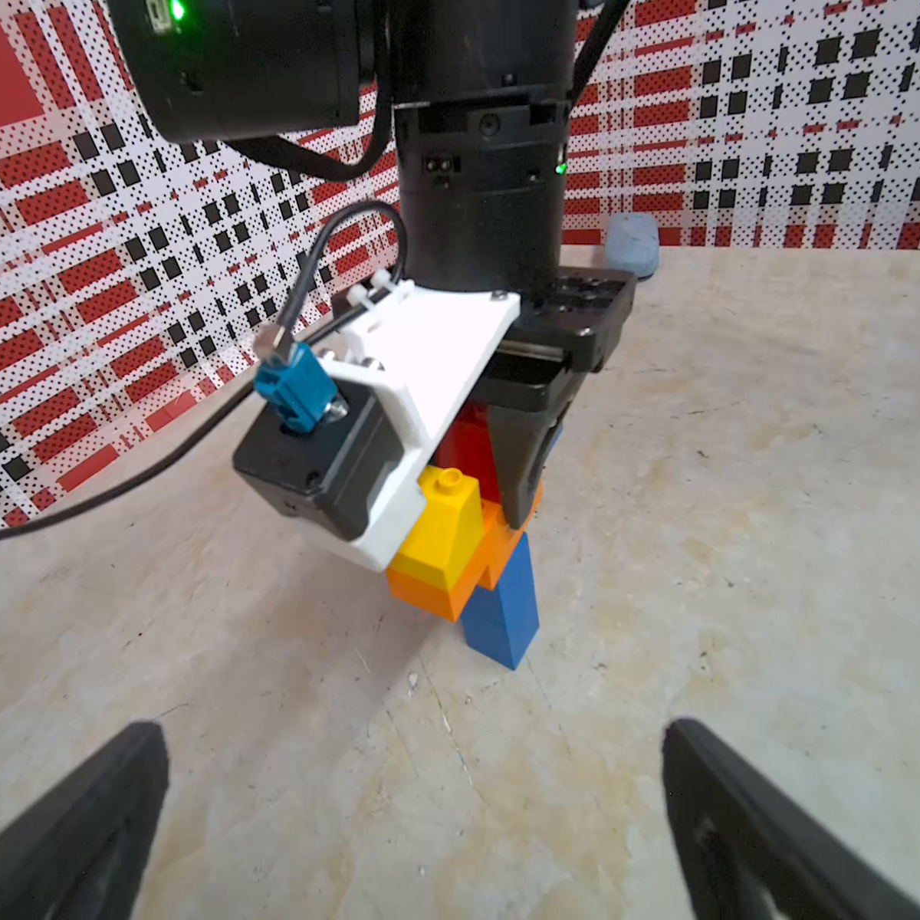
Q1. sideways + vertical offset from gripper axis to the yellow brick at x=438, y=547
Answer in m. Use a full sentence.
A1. To center the yellow brick at x=438, y=547 on the tool axis, the gripper moves 0.011 m right and 0.025 m down.

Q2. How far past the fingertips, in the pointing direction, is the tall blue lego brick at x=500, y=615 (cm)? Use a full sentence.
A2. In the pointing direction, the distance still to close between the jaws and the tall blue lego brick at x=500, y=615 is 14.0 cm.

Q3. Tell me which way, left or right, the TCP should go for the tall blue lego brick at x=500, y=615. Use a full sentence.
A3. With the gripper as reference, the tall blue lego brick at x=500, y=615 sits to the right.

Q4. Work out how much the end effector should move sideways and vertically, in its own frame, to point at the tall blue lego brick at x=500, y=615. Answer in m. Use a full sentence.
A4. In the gripper frame, pointing the fingers straight at the tall blue lego brick at x=500, y=615 calls for a shift of 0.048 m right and 0.102 m down.

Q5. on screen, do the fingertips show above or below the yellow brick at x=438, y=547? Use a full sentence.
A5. The fingertips appear below the yellow brick at x=438, y=547 in the camera image.

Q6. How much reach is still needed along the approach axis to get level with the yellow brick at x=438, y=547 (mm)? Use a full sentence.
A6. Only counting the approach direction, the yellow brick at x=438, y=547 is forward of the fingertip plane by 91 mm.

